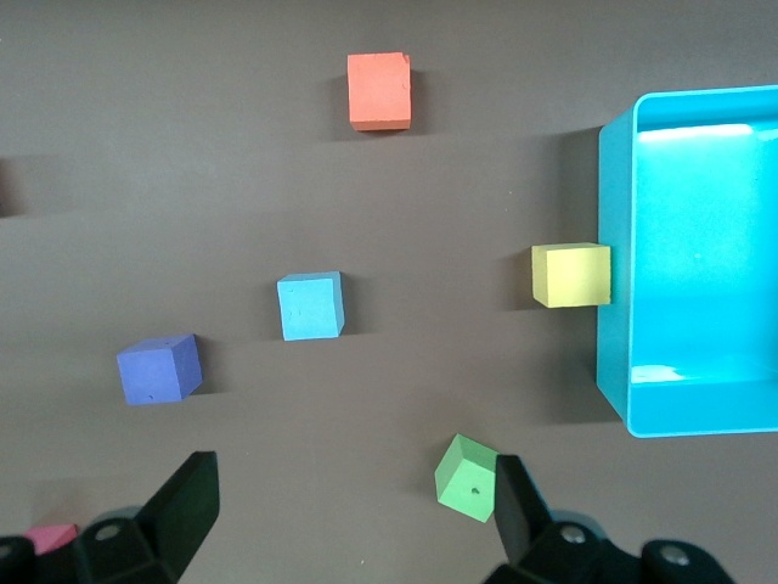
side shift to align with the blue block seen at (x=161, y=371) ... Left 23.5 cm.
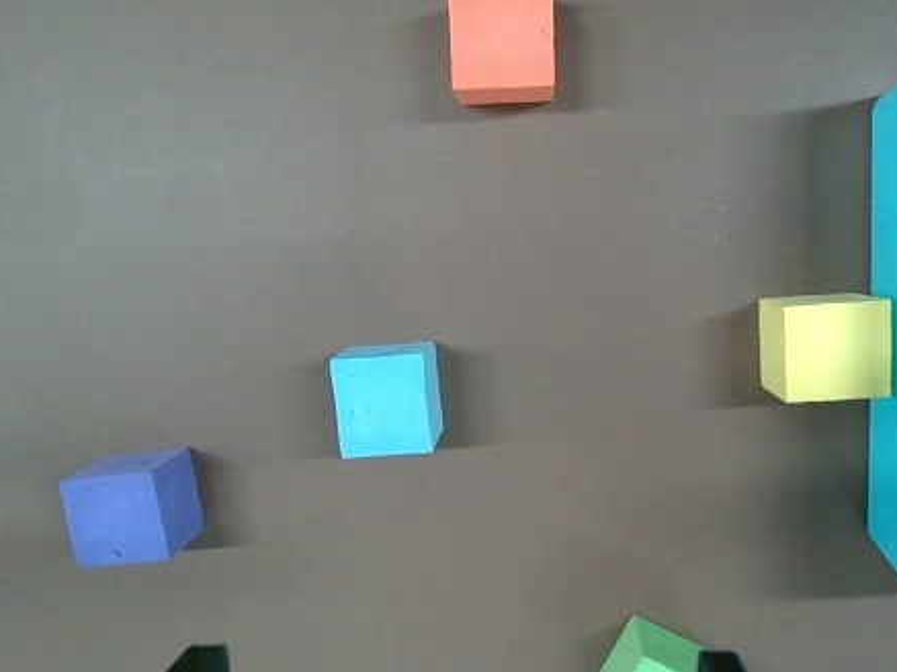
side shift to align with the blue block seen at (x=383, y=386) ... Left 7.1 cm.
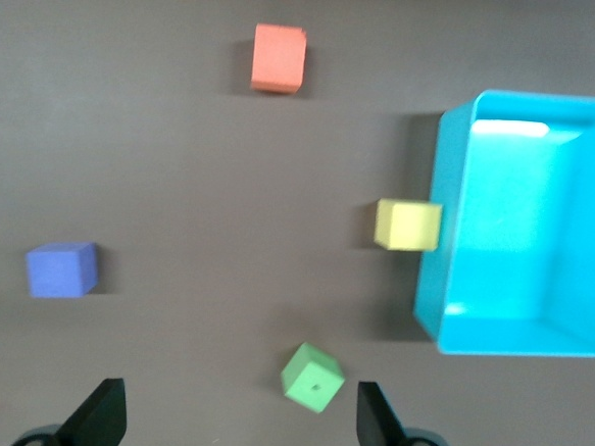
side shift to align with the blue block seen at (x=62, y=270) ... Left 24.9 cm.
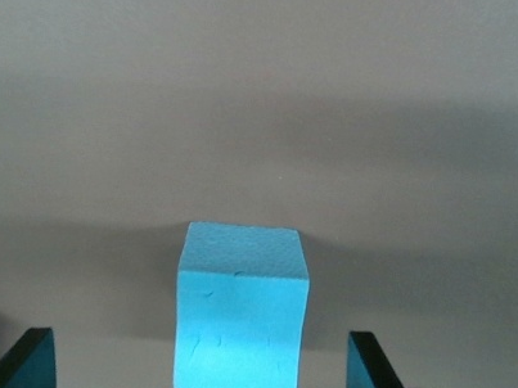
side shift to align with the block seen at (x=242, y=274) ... Right 1.3 cm.
